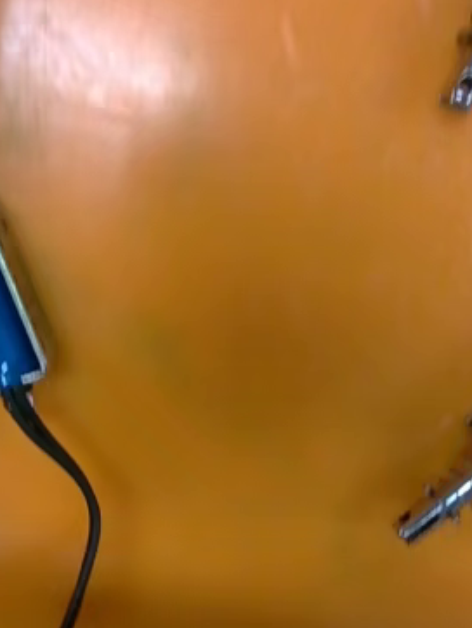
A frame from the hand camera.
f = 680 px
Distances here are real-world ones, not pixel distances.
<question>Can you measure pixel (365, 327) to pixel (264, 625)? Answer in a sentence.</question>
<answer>The distance is about 0.064 meters.</answer>
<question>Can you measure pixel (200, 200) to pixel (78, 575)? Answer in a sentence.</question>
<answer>The distance is about 0.075 meters.</answer>
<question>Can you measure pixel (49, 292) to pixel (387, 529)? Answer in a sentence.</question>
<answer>The distance is about 0.079 meters.</answer>
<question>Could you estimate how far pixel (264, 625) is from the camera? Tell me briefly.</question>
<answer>0.135 meters from the camera.</answer>
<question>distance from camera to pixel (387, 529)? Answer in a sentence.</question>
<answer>I'd say 0.134 meters.</answer>
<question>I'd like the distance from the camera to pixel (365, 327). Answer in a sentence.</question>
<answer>The camera is 0.126 meters from pixel (365, 327).</answer>
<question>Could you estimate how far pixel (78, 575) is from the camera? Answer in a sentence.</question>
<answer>The camera is 0.127 meters from pixel (78, 575).</answer>
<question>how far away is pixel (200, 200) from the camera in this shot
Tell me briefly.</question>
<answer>Around 0.118 meters.</answer>
